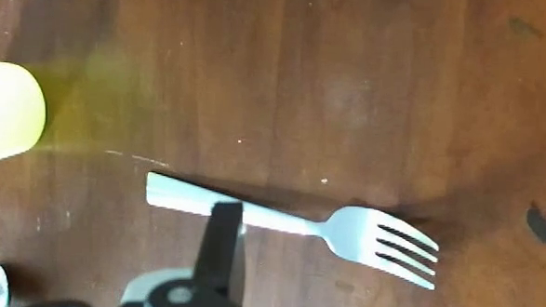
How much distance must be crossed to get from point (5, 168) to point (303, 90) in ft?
0.803

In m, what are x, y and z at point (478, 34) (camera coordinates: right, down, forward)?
(0.088, -0.051, 0.287)

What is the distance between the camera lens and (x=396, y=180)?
1.039ft

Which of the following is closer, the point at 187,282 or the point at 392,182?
the point at 187,282

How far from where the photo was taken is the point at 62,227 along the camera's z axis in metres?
0.452

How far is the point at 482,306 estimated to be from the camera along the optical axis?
0.301 meters

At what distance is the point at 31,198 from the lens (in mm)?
465

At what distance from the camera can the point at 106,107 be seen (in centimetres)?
41.5

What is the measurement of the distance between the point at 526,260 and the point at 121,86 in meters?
0.246

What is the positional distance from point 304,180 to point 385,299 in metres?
0.070

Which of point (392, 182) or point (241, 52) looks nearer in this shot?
point (392, 182)

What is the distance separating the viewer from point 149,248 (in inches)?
16.19

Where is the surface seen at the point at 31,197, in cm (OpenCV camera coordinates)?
(-16.2, 3.0, 46.5)

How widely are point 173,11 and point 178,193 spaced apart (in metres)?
0.101

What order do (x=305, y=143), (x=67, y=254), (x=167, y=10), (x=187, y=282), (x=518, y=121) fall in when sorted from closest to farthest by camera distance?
(x=187, y=282)
(x=518, y=121)
(x=305, y=143)
(x=167, y=10)
(x=67, y=254)

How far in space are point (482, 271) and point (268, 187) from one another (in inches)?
4.61

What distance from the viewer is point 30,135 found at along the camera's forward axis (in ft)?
1.450

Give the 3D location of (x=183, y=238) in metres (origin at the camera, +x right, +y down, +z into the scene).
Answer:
(-0.051, 0.049, 0.395)

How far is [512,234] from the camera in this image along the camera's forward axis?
290 mm

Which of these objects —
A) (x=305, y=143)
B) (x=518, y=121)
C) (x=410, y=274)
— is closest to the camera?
(x=518, y=121)

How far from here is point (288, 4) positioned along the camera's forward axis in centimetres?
33.7

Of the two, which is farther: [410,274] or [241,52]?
[241,52]

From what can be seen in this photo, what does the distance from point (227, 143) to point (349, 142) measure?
0.242 feet
